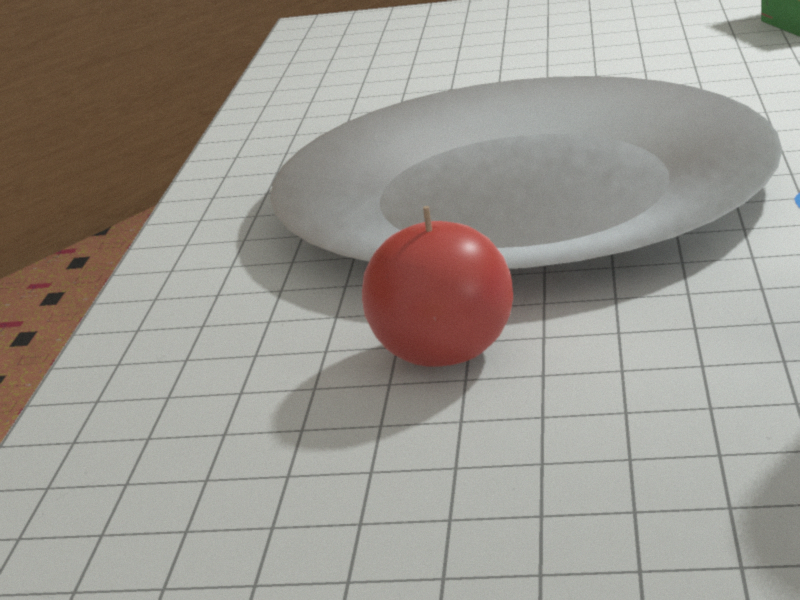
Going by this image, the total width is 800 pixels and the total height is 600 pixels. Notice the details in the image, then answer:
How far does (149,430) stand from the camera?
0.538 meters

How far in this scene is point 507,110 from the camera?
790mm

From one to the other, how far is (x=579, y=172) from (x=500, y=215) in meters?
0.063

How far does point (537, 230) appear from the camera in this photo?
0.651 meters

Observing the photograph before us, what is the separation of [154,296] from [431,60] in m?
0.361

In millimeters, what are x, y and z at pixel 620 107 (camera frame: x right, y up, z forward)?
(126, 110, 768)

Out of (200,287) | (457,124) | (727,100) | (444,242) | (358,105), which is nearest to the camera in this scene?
(444,242)

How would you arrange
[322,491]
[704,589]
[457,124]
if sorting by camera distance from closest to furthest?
[704,589]
[322,491]
[457,124]

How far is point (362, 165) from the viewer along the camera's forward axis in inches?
29.28

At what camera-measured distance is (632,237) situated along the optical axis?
0.606 metres

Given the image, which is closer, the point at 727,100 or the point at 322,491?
the point at 322,491

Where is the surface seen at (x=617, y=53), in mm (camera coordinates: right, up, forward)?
(145, 165, 898)

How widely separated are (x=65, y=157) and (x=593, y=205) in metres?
2.247

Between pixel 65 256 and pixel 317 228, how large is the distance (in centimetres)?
221.1

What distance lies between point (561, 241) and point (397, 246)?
12.9cm

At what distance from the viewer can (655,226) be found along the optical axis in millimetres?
617

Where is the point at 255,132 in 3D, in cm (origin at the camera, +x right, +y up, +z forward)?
(-9.1, 10.6, 84.8)

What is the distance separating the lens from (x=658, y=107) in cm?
75.5

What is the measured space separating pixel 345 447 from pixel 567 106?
1.125 feet

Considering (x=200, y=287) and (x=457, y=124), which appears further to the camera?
(x=457, y=124)

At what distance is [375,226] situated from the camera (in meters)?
0.673

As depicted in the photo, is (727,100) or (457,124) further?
(457,124)

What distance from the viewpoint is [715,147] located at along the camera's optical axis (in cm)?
69.6
